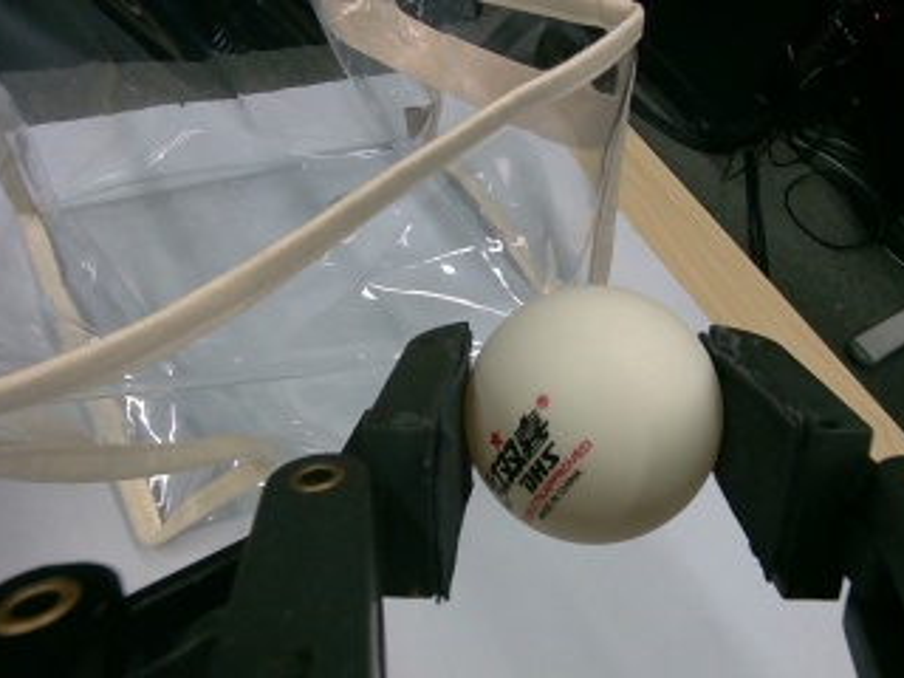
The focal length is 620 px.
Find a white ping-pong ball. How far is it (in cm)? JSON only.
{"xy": [591, 396], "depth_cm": 7.6}
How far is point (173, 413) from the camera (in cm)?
29.2
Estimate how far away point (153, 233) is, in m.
0.344
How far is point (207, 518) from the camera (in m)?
0.272
